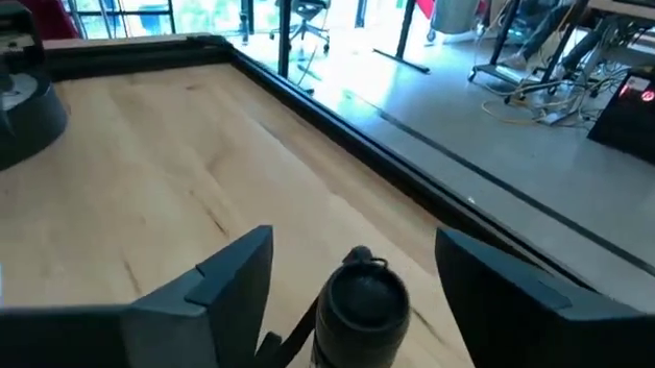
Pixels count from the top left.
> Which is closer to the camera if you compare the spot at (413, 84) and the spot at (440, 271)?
the spot at (440, 271)
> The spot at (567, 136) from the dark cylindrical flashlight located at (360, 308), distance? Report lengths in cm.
roughly 298.1 centimeters
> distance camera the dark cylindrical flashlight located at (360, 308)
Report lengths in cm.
roughly 9.9 centimeters
